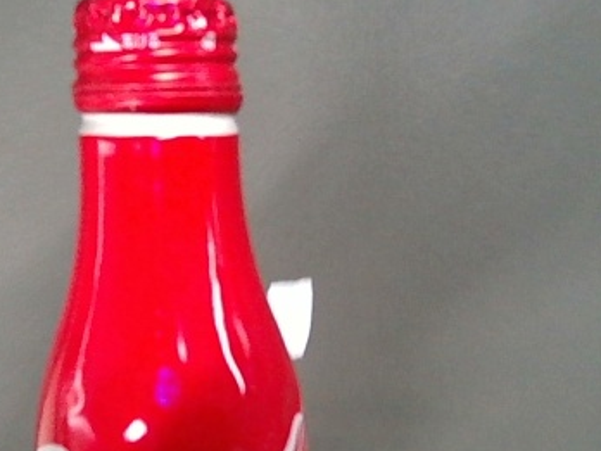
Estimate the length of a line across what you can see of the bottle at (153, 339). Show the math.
Physical size: about 3.9 cm
Edges: (56, 339), (280, 339)
Apparent size = 280 - 56 = 224 px
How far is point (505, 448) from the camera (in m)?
0.293
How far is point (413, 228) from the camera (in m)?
0.267
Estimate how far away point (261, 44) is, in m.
0.246
